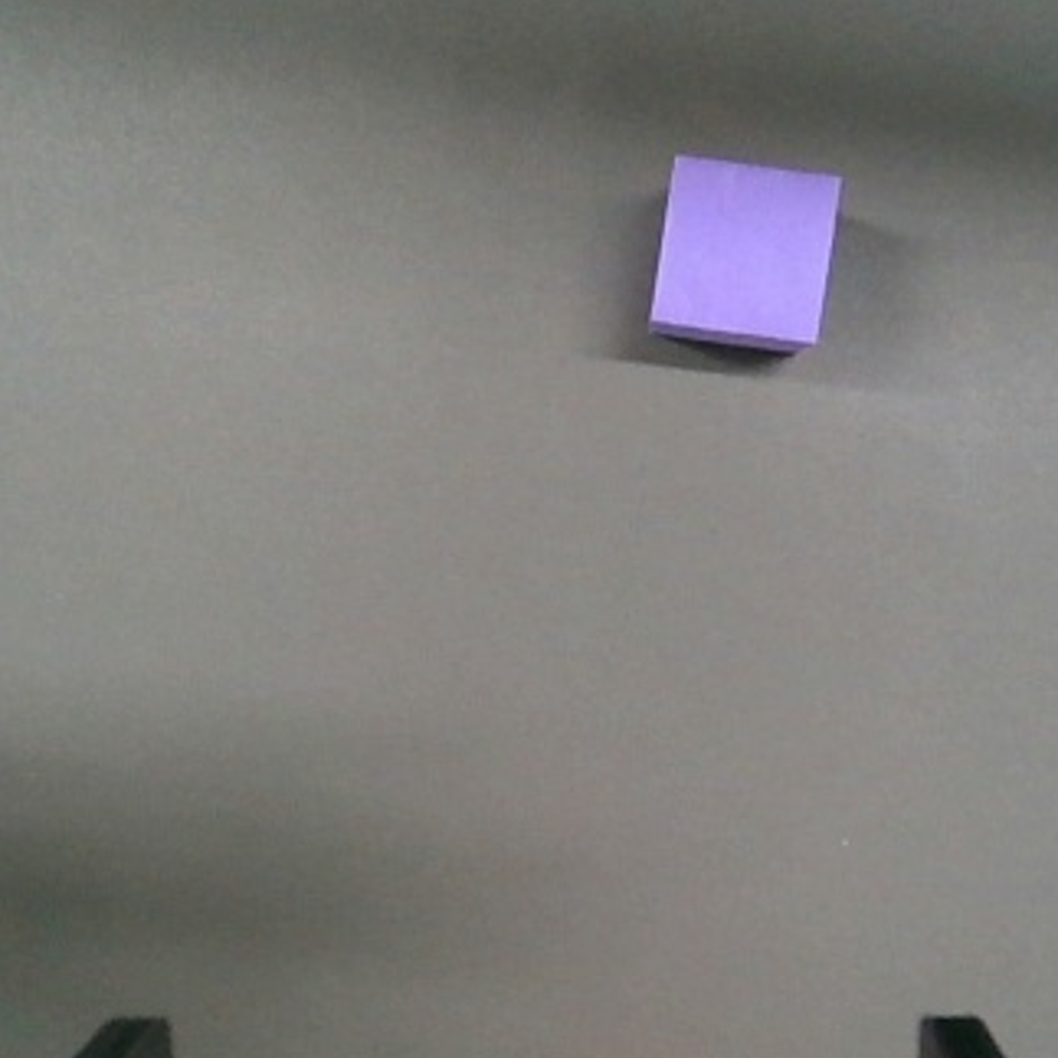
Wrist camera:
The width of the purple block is 5.9 cm.
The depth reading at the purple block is 45.3 cm.
